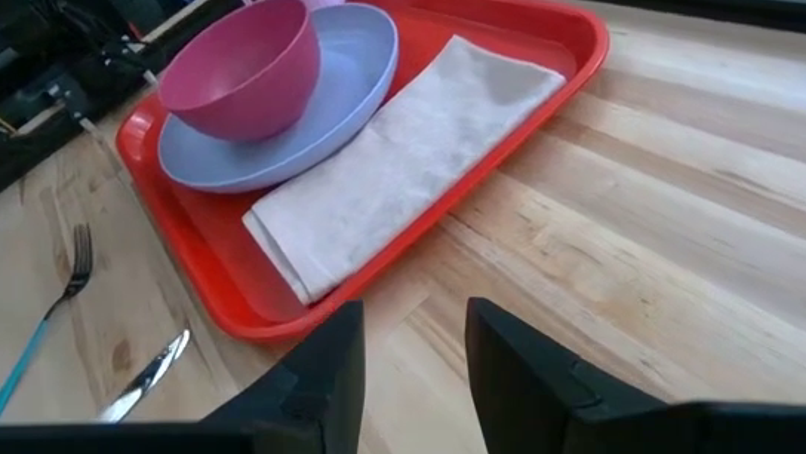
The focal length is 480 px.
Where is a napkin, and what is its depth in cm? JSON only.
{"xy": [326, 220], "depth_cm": 34.4}
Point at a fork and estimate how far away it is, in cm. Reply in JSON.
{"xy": [80, 232], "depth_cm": 49.4}
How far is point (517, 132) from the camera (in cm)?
31.2
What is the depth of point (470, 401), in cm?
24.2
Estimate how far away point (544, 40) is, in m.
0.391
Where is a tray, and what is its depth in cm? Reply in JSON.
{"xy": [547, 33], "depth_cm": 38.8}
